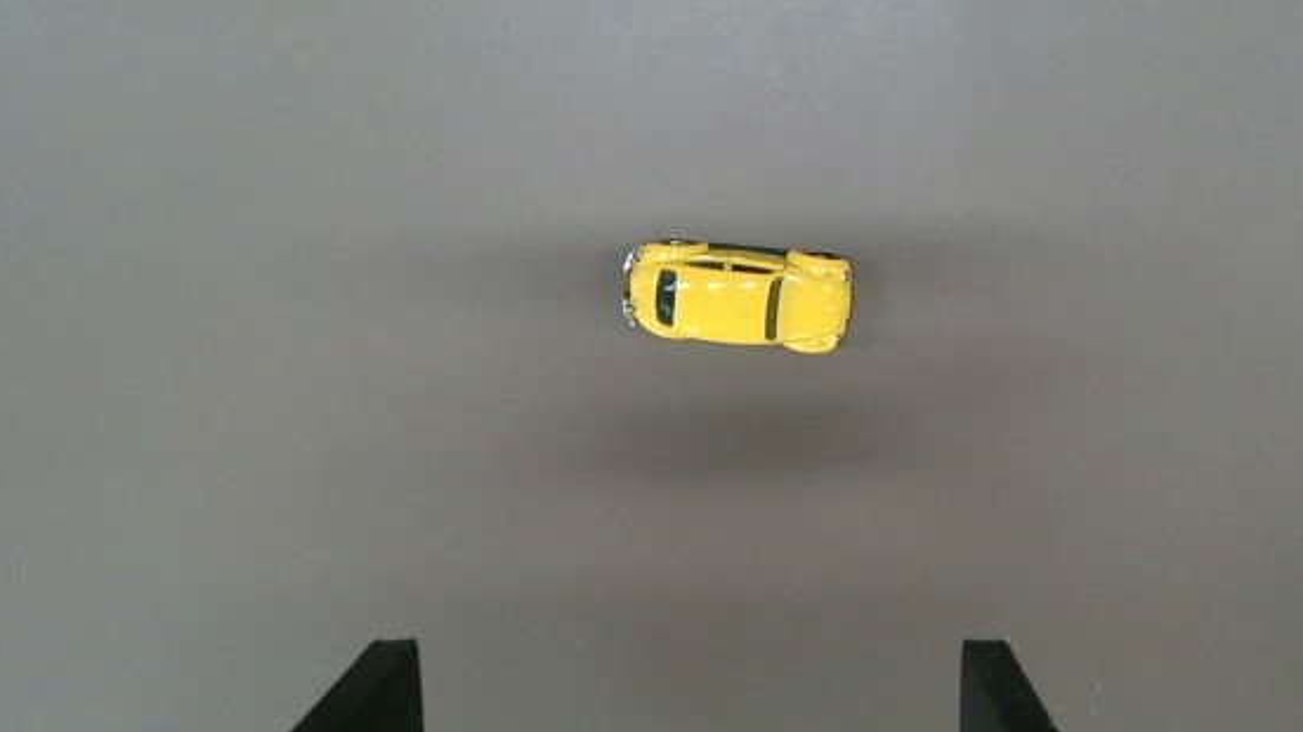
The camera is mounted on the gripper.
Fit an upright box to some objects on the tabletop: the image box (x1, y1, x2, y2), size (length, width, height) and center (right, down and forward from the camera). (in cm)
1. yellow toy car: [621, 238, 852, 354], [10.6, 4.6, 3.5], [4.0, -3.5, 43.1] cm

